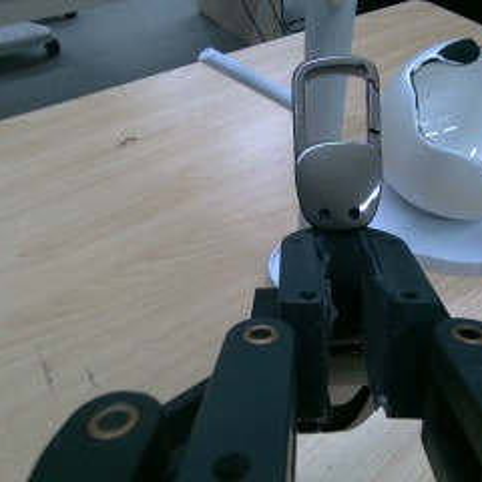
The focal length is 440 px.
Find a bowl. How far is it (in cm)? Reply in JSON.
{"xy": [474, 119], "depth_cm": 35.8}
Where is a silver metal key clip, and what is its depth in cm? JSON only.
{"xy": [338, 165], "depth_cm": 11.3}
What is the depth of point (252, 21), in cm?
176.6
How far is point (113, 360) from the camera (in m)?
0.261
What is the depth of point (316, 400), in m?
0.081
